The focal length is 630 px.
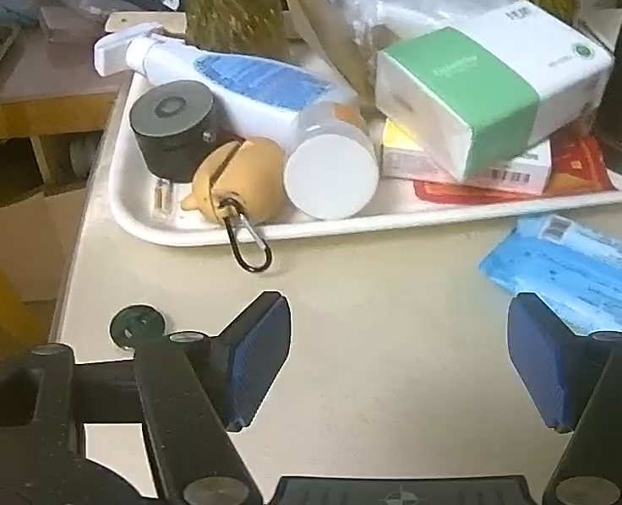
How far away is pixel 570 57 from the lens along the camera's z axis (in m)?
0.361

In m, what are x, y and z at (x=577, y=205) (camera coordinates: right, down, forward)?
(0.170, -0.027, 0.375)

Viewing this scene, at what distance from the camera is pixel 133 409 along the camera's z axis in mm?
97

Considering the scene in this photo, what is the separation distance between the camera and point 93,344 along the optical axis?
0.327 metres

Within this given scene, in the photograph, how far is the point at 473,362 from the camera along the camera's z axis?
315 mm

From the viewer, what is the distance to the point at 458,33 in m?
0.379

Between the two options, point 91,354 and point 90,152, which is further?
point 90,152

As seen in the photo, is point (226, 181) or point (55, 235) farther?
point (55, 235)

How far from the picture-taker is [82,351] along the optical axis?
32.4 centimetres

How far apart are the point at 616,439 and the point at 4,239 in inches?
34.14

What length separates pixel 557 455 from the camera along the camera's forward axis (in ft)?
0.900

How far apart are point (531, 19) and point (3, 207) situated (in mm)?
683

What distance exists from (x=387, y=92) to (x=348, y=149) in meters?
0.067

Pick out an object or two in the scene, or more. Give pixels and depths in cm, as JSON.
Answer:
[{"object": "blue wipes packet", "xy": [592, 285], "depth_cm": 33.0}]

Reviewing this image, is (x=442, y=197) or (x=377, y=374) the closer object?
(x=377, y=374)

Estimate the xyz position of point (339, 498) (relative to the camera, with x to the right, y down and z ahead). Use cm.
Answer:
(0.2, 2.7, 6.5)

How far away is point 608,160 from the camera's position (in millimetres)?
419

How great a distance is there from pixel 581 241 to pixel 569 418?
0.288 meters
